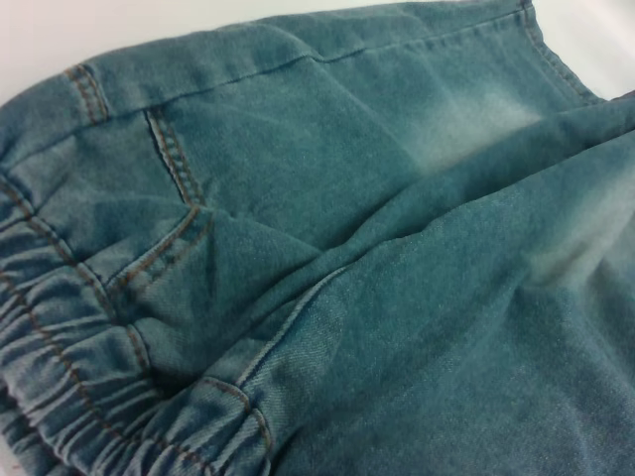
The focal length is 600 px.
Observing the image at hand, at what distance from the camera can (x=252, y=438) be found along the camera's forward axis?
19.4cm

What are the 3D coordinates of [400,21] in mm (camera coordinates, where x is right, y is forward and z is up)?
(63, 430, 156)

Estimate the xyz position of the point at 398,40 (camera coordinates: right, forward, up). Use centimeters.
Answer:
(6.0, 41.5, 13.8)

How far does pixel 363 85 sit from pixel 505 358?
180 mm

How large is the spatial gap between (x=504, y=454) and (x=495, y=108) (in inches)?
10.13

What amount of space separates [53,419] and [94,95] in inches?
4.99

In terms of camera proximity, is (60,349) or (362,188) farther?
(362,188)

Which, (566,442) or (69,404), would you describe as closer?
(69,404)

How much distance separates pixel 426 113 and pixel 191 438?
0.265 m

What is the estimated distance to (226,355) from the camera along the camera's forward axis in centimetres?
21.0

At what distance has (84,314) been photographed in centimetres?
19.0

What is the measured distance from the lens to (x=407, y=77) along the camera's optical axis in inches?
15.49

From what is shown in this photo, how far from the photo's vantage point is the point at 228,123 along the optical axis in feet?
0.921

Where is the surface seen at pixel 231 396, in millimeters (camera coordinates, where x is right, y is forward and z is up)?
(-25, 196, -50)

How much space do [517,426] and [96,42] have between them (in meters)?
0.267

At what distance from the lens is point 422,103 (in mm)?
386

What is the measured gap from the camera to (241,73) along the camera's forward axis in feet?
0.984

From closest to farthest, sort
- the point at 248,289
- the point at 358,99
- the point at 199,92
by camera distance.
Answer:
1. the point at 248,289
2. the point at 199,92
3. the point at 358,99

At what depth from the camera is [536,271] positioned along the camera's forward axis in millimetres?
312

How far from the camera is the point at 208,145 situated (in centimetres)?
26.7

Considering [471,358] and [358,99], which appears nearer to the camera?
[471,358]

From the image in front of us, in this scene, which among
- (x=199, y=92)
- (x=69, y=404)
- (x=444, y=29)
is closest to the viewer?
(x=69, y=404)

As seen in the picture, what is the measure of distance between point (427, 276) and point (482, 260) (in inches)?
1.49
